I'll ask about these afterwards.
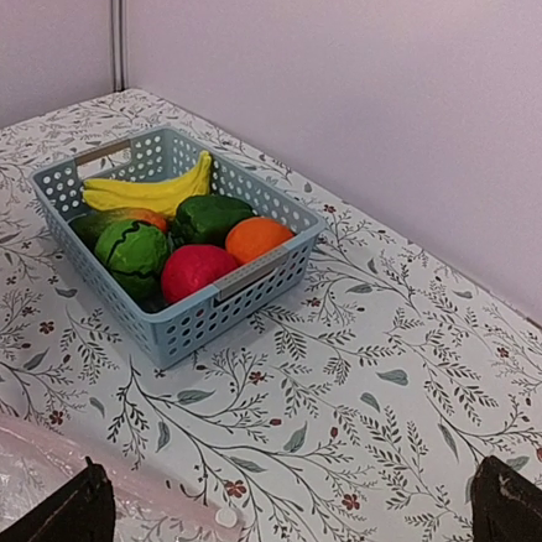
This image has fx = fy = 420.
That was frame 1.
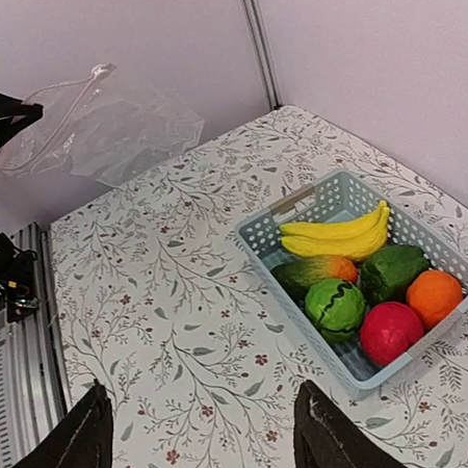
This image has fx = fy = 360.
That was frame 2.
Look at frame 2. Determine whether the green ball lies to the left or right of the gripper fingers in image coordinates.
right
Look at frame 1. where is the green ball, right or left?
left
